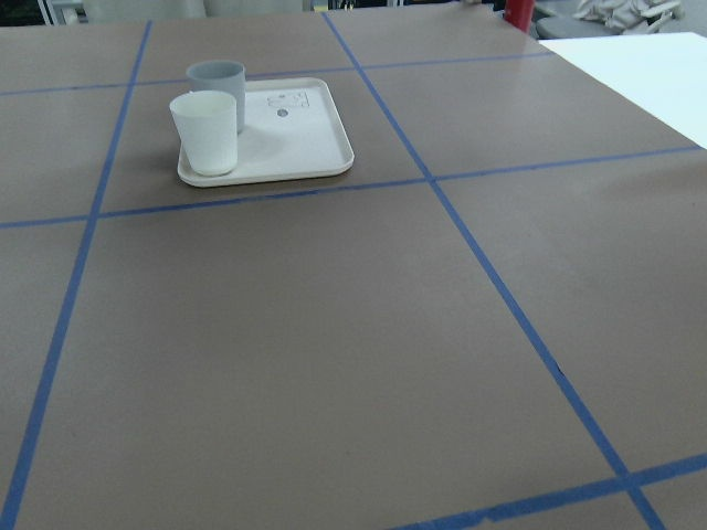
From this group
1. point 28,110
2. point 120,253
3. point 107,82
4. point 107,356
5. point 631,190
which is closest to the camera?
point 107,356

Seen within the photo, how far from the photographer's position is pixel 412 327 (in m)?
0.45

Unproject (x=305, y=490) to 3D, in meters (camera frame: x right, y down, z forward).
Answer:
(-0.032, 0.148, 0.333)

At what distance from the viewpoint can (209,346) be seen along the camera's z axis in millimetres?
427

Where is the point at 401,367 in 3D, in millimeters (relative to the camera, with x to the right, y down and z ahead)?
(38, 84, 412)

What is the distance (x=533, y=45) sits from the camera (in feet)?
3.42

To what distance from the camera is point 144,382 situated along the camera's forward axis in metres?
0.40

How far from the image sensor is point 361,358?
0.42 metres

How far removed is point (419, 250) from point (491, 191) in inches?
5.90

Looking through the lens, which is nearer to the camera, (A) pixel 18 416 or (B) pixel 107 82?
(A) pixel 18 416

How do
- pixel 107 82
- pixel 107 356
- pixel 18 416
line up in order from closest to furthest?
pixel 18 416 < pixel 107 356 < pixel 107 82

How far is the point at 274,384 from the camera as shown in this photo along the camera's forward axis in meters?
0.40

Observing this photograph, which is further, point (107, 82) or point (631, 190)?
point (107, 82)

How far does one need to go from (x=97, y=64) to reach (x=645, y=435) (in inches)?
40.39

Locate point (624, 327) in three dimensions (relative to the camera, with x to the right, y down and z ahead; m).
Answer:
(0.236, 0.056, 0.446)

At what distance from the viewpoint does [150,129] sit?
740 mm

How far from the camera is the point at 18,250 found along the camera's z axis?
0.52 metres

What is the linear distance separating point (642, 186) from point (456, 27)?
2.240ft

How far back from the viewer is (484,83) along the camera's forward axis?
88.3 centimetres

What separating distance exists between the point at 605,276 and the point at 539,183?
17.4 cm

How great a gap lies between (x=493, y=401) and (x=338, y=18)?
1061 millimetres

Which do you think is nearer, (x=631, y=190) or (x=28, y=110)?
(x=631, y=190)

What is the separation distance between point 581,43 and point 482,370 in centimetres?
129.0
